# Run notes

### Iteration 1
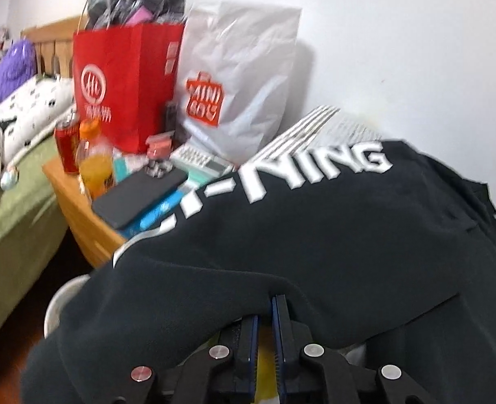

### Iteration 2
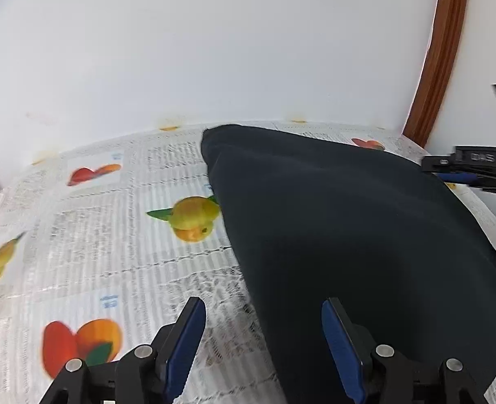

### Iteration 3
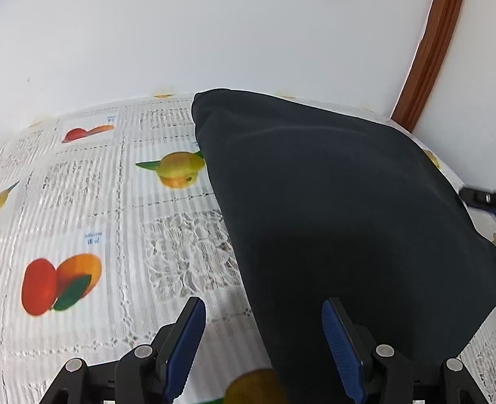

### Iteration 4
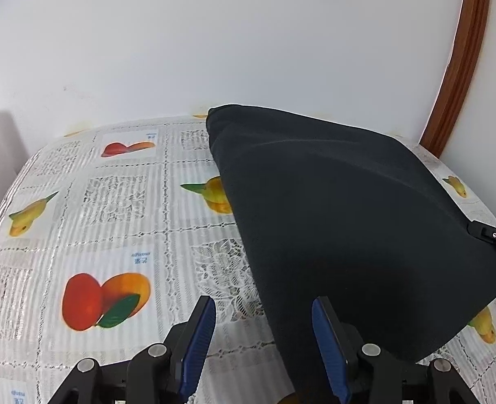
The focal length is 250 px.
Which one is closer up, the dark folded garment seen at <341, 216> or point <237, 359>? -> point <237, 359>
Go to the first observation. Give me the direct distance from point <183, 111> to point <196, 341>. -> 46.2 cm
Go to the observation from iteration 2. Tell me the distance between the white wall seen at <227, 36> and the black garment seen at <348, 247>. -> 37.1 cm
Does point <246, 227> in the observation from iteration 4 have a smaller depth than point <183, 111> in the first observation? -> yes
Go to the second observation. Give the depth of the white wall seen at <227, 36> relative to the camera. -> 34.4 cm
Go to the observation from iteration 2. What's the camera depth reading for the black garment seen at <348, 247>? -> 15.8 cm
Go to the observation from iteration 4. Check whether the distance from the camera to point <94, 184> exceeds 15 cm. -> yes
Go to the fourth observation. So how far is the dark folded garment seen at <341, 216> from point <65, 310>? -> 23.2 cm
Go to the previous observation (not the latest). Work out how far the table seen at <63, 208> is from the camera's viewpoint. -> 19.8 cm
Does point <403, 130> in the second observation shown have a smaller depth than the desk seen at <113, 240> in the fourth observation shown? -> no
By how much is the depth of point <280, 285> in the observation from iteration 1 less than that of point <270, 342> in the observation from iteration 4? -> 3.2 cm
